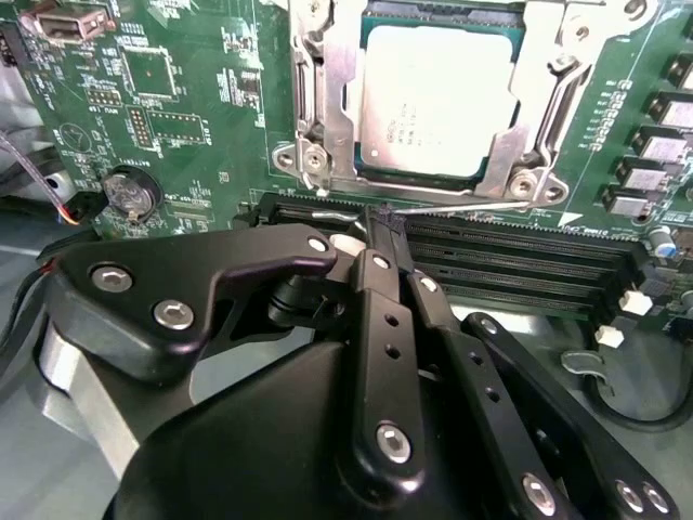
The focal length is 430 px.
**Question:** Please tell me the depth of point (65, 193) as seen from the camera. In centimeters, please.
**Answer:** 20.5 centimeters from the camera.

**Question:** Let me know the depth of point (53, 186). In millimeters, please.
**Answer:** The depth is 204 millimeters.

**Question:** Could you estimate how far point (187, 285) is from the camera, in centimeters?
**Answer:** The camera is 8.0 centimeters from point (187, 285).

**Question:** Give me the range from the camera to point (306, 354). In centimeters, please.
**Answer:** Point (306, 354) sits about 8.4 centimeters away.

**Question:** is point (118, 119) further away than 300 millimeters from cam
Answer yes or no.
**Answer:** no

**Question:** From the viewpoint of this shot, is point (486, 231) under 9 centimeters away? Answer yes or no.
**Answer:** no

